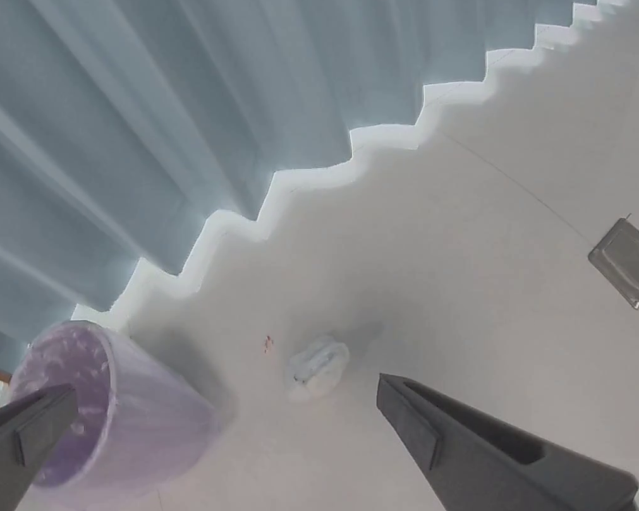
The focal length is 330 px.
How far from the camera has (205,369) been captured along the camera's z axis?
1.774ft

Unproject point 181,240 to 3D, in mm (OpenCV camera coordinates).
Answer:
(-281, -30, 630)

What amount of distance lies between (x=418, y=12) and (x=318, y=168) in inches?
15.31

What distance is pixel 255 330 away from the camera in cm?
56.2

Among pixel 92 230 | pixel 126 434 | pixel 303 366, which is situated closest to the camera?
pixel 126 434

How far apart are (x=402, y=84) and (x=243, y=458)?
0.743 m

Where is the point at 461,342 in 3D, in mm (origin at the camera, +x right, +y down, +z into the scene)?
(207, 124, 467)

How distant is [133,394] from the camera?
1.020 feet

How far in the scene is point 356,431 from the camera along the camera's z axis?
437mm

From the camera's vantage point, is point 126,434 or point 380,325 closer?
point 126,434

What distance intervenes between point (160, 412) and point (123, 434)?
6.7 cm

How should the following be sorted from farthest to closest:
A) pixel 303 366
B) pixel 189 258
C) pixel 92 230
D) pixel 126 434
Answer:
pixel 189 258 → pixel 92 230 → pixel 303 366 → pixel 126 434

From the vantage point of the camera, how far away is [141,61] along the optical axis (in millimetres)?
364

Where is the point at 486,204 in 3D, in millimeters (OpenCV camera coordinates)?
(303, -86, 575)

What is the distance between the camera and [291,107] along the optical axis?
54.3 centimetres

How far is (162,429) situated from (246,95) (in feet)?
1.708

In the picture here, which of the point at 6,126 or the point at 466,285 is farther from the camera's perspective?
the point at 466,285

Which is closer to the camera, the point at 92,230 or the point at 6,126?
the point at 6,126

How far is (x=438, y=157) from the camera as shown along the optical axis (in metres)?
0.666

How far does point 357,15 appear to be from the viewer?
19.07 inches

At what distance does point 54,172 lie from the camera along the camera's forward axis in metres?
0.377

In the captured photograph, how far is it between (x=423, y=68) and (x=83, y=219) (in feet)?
2.586

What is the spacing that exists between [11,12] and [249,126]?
0.434 m
